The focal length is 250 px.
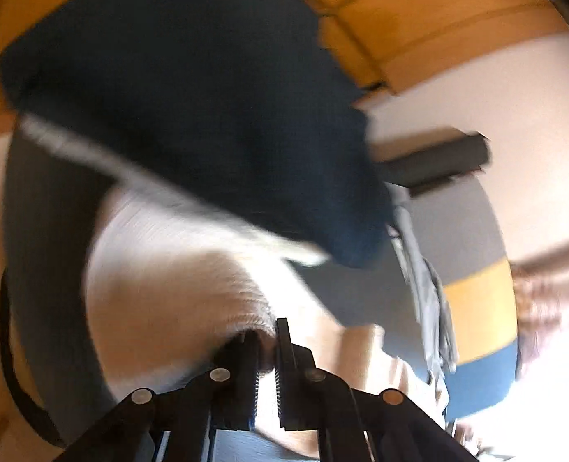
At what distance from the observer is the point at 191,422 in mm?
46

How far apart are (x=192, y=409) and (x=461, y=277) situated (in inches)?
43.72

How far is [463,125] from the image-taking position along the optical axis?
38.21 inches

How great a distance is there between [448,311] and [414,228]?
1.210 ft

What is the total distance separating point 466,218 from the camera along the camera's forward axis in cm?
86.1

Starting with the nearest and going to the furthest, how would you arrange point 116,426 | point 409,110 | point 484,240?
1. point 116,426
2. point 484,240
3. point 409,110

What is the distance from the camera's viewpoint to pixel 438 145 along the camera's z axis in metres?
1.00

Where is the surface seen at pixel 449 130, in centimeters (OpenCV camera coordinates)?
(84.3, -53.4, 102.4)

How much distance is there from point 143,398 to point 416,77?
4.329 feet

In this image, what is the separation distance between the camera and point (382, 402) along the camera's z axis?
5.8 centimetres

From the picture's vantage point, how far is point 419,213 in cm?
94.3

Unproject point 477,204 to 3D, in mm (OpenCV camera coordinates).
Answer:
(826, -136, 847)

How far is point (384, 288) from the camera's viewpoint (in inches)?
14.71

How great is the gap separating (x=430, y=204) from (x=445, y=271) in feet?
0.92

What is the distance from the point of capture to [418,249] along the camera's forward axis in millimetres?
886

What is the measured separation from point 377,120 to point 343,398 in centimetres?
146.1

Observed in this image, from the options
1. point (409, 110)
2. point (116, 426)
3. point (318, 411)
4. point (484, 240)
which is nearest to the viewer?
point (116, 426)

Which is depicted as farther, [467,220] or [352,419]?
[467,220]

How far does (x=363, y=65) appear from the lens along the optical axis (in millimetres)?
756

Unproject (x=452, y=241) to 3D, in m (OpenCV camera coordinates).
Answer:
(0.690, 0.023, 0.879)

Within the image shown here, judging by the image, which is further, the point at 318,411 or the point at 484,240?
the point at 484,240

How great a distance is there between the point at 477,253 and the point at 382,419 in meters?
1.10

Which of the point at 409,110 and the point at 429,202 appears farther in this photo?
the point at 409,110
